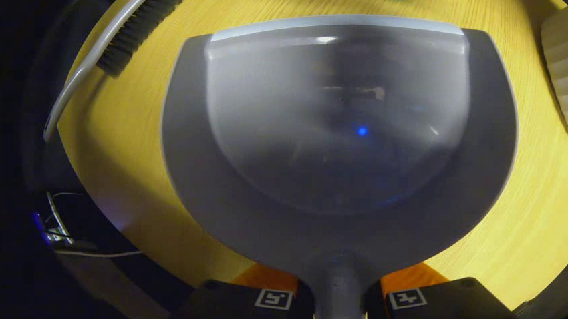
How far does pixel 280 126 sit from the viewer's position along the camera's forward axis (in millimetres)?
143

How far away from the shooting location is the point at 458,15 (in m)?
0.09

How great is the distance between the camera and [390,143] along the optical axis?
127 mm

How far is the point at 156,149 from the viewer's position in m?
0.17

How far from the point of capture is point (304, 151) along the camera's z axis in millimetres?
142

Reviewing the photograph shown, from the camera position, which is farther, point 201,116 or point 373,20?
point 201,116

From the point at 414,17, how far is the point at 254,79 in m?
0.13

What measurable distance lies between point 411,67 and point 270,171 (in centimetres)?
12.7

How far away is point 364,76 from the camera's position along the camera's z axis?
120 millimetres

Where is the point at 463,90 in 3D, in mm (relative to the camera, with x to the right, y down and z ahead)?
(123, -55, 103)

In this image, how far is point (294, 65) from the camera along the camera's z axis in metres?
0.13

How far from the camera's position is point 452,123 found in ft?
0.36

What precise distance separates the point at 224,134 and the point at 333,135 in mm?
77

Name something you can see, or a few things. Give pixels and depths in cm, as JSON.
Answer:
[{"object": "dustpan", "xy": [340, 133], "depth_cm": 13.4}]

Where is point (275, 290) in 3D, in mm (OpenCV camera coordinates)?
(-7, 62, 74)

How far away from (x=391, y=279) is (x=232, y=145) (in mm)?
137
